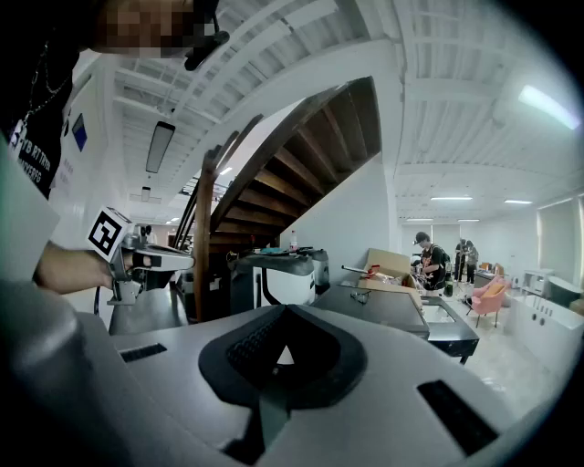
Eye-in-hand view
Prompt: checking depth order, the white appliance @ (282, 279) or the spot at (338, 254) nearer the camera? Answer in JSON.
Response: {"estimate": "white appliance @ (282, 279)"}

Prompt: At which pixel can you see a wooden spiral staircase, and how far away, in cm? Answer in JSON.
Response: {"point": [273, 163], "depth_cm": 122.5}

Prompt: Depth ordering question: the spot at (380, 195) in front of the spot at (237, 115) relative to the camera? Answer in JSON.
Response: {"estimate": false}

